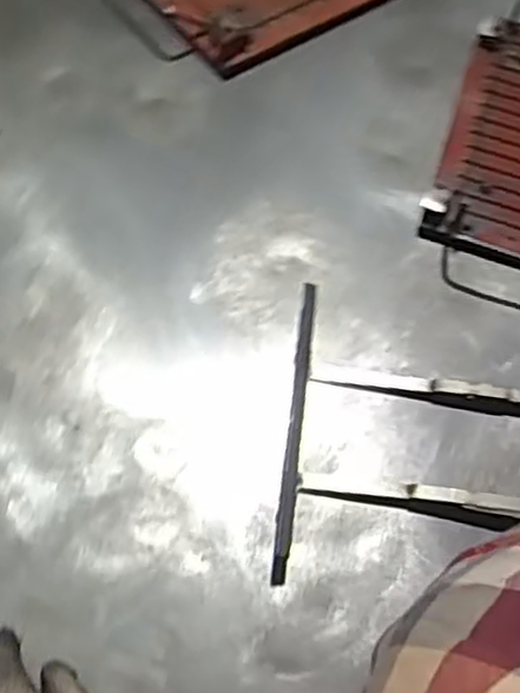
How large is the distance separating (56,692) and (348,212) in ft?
1.595

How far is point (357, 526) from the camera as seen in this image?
0.661 meters

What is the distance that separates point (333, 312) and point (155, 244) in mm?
173

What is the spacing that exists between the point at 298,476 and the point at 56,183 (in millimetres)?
360

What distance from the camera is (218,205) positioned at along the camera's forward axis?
0.808 m

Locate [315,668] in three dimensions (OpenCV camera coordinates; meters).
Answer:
(0.040, 0.234, 0.605)

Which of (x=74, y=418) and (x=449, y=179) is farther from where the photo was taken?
(x=449, y=179)

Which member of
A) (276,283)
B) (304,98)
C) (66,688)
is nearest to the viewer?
(66,688)

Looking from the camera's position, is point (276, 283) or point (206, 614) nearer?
point (206, 614)

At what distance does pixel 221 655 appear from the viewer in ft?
1.972

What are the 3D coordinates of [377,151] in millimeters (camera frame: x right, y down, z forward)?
(115, -189, 850)

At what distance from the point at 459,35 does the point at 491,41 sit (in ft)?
0.112

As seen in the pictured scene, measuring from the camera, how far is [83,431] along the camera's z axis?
680 mm

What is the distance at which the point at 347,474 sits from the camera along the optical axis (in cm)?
67.5

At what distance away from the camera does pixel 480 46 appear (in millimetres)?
907

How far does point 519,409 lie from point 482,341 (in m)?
0.072

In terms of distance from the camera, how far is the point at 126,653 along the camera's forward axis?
1.948 ft

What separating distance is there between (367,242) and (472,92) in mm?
215

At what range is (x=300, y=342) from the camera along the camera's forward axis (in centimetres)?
73.3

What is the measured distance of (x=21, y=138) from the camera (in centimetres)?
82.4

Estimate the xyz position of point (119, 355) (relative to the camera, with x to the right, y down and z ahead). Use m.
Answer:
(-0.116, 0.008, 0.714)

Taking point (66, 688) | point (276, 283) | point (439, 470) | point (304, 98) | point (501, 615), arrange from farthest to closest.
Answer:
point (304, 98) > point (276, 283) > point (439, 470) > point (66, 688) > point (501, 615)

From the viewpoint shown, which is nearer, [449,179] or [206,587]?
[206,587]
